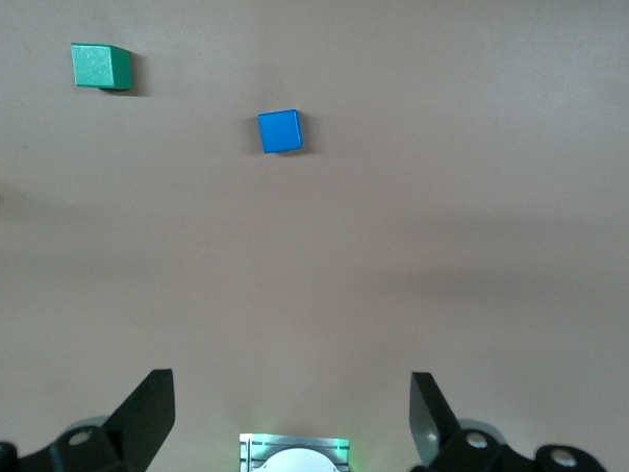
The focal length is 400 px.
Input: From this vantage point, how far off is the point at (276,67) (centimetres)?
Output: 53.7 cm.
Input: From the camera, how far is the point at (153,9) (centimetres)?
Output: 52.0 cm.
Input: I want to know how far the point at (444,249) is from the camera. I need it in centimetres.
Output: 60.6 cm.
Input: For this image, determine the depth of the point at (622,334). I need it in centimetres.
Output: 64.3 cm.
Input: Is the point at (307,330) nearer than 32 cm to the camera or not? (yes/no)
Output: No.
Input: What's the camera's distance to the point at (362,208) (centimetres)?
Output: 59.1 cm.
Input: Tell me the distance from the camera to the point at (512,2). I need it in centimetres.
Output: 51.0 cm.
